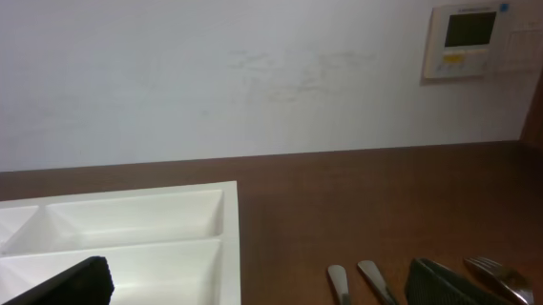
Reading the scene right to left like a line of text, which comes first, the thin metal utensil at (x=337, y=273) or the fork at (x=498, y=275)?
the fork

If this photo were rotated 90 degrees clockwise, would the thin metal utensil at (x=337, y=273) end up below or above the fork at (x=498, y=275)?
above

